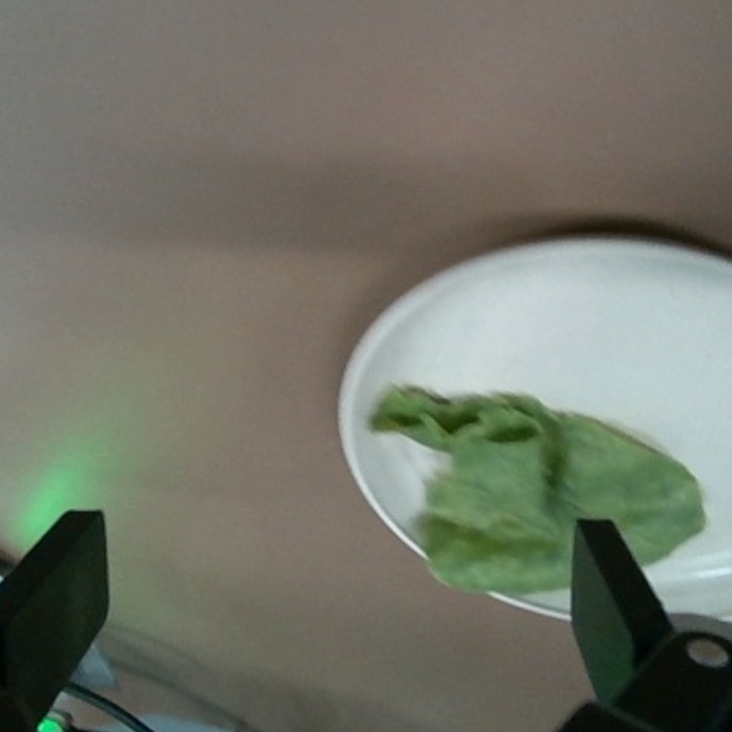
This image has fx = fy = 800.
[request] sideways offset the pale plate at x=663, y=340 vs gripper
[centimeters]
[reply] Something like 10.5 centimeters right.
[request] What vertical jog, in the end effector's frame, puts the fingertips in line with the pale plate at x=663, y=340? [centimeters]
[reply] The gripper should go 2.3 centimeters up.
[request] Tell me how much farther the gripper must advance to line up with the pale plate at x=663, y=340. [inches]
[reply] The pale plate at x=663, y=340: 4.5 inches.
